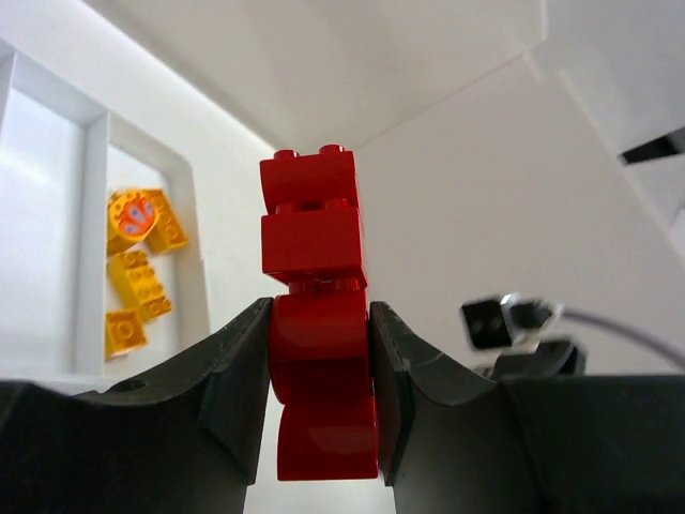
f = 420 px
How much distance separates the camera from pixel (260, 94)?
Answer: roughly 722 millimetres
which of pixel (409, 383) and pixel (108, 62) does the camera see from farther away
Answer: pixel (108, 62)
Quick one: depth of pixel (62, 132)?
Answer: roughly 376 millimetres
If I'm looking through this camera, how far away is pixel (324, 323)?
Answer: roughly 130 millimetres
